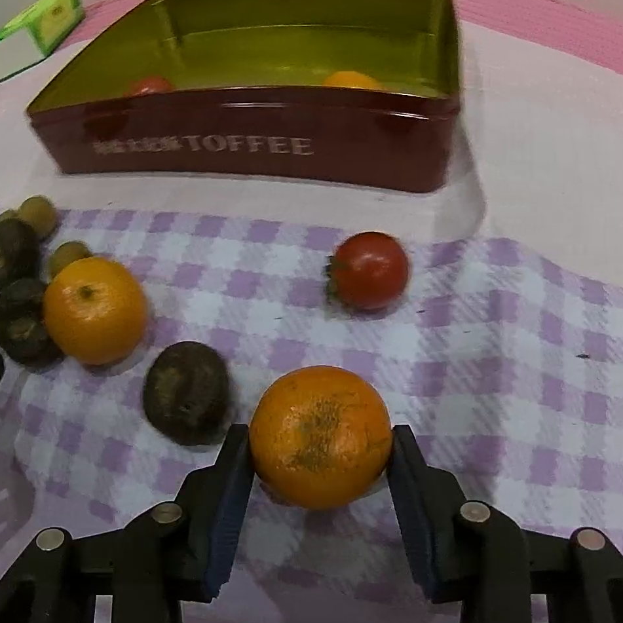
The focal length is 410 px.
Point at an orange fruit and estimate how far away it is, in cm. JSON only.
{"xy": [320, 430], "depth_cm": 10.2}
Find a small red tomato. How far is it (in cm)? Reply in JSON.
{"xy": [367, 270], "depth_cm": 13.2}
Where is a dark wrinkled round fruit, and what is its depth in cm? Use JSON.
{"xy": [188, 382], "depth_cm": 12.1}
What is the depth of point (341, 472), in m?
0.10
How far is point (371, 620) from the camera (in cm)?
10.7
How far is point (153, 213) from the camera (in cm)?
18.0
